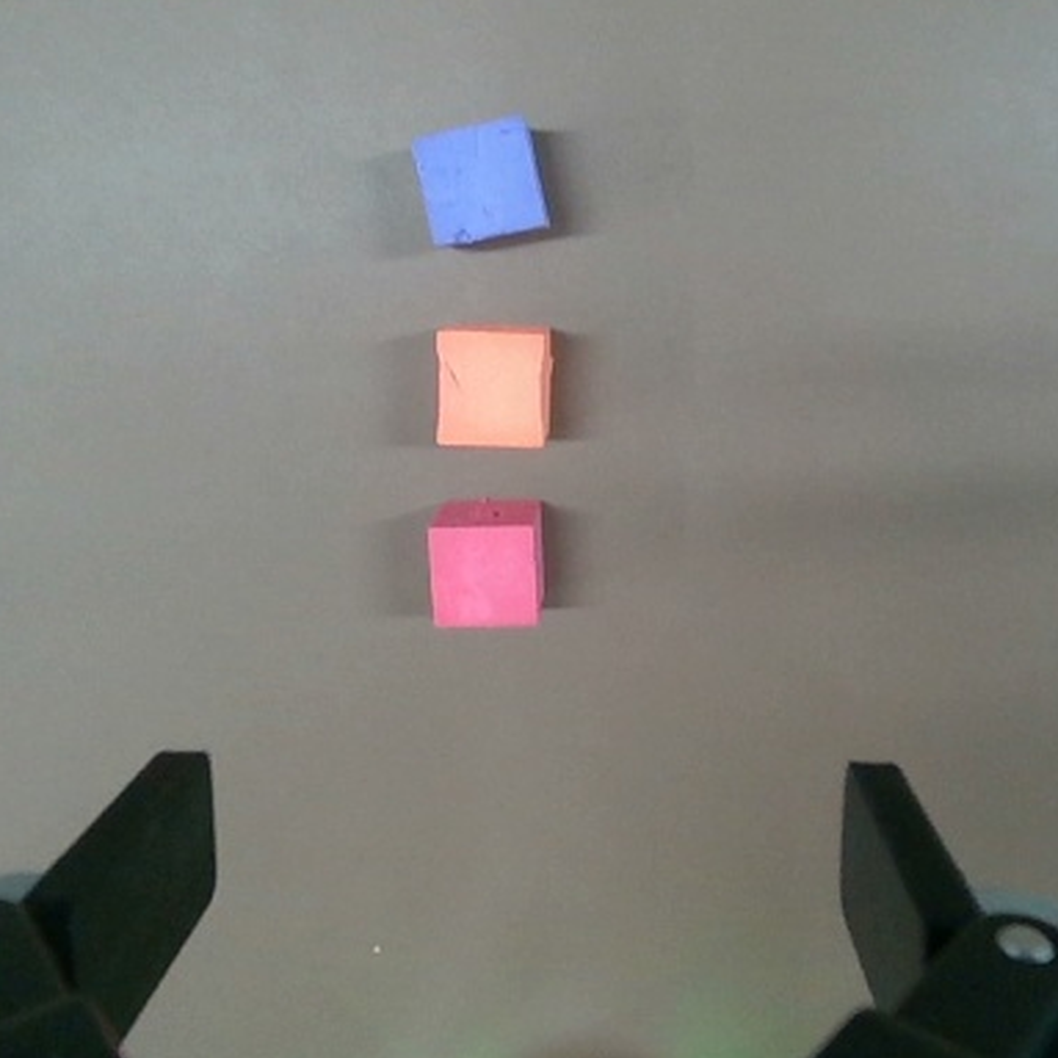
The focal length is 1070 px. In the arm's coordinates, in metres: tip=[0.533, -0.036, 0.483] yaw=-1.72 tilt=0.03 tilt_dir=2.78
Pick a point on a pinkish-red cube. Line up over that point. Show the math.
Pinkish-red cube: pixel (484, 567)
Spot straight below the gripper: (586, 427)
Offset right in the image ≈ -0.058 m
Offset up in the image ≈ -0.072 m
Image right, in the arm's axes = (cos(yaw), sin(yaw)) = (cos(-1.72), sin(-1.72)) = (-0.149, -0.989)
Image up, in the arm's axes = (-sin(yaw), cos(yaw)) = (0.989, -0.149)
Move = offset right · image right + offset up · image up = -0.058 · (-0.149, -0.989) + (-0.072) · (0.989, -0.149) = (-0.063, 0.068) m
Goal = tip + move = (0.533, -0.036) + (-0.063, 0.068) = (0.470, 0.032) m
Length of the move = √((-0.063)² + 0.068²) = 0.093 m
Already lined up (within 0.02 m)? 0.093 ≥ 0.02, so no
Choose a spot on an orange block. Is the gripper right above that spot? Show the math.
Orange block: pixel (490, 385)
Spot straight below the gripper: (586, 427)
Offset right in the image ≈ -0.051 m
Offset up in the image ≈ 0.031 m
Image right, in the arm's axes = (cos(yaw), sin(yaw)) = (cos(-1.72), sin(-1.72)) = (-0.149, -0.989)
Image up, in the arm's axes = (-sin(yaw), cos(yaw)) = (0.989, -0.149)
Move = offset right · image right + offset up · image up = -0.051 · (-0.149, -0.989) + 0.031 · (0.989, -0.149) = (0.038, 0.046) m
Goal = tip + move = (0.533, -0.036) + (0.038, 0.046) = (0.571, 0.010) m
Length of the move = √(0.038² + 0.046²) = 0.060 m
Lined up (within 0.02 m)? 0.060 ≥ 0.02, so no
